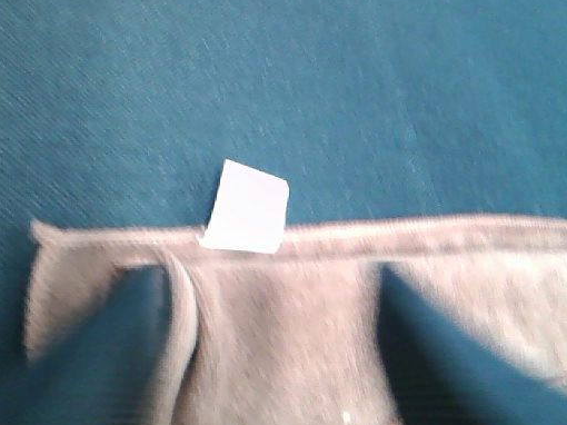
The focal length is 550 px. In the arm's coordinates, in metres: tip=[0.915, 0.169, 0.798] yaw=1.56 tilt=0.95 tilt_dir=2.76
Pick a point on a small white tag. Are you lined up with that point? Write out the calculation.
Small white tag: pixel (247, 221)
Going straight down, the gripper lands at: (156, 350)
Offset right in the picture ≈ 0.030 m
Offset up in the picture ≈ 0.049 m
Picture right, in the arm's axes = (cos(yaw), sin(yaw)) = (cos(1.56), sin(1.56)) = (0.011, 1.000)
Picture up, in the arm's axes = (-sin(yaw), cos(yaw)) = (-1.000, 0.011)
Move = offset right × picture right + offset up × picture up = 0.030 × (0.011, 1.000) + 0.049 × (-1.000, 0.011) = (-0.049, 0.031) m
Target = tip + move = (0.915, 0.169) + (-0.049, 0.031) = (0.866, 0.200) m
Distance to move = √((-0.049)² + 0.031²) = 0.058 m
Lined up (within 0.02 m)? 0.058 ≥ 0.02, so no
